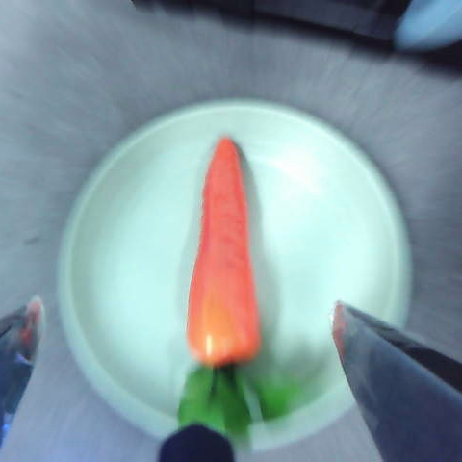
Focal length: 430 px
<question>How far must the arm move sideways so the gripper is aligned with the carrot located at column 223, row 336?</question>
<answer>Right 0.018 meters</answer>
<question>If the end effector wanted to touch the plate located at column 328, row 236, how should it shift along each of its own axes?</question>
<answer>Right 0.083 meters, down 0.025 meters and forward 0.125 meters</answer>
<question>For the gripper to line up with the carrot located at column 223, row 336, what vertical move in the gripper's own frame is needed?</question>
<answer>Down 0.062 meters</answer>
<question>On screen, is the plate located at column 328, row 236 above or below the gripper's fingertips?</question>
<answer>Above</answer>
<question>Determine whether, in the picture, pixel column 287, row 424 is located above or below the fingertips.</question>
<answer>Below</answer>
